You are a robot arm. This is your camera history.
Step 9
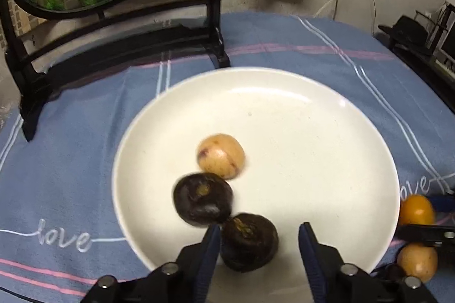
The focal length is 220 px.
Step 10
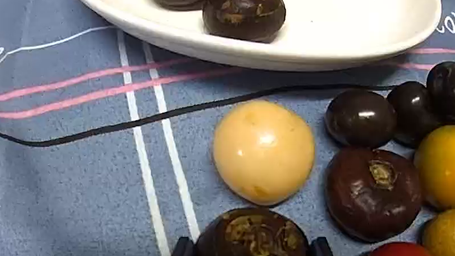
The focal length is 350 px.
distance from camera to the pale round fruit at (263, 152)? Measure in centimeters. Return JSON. {"estimate_cm": 12.1}
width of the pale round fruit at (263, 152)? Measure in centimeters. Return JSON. {"estimate_cm": 3.9}
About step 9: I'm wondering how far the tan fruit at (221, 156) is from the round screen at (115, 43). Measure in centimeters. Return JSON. {"estimate_cm": 27.2}
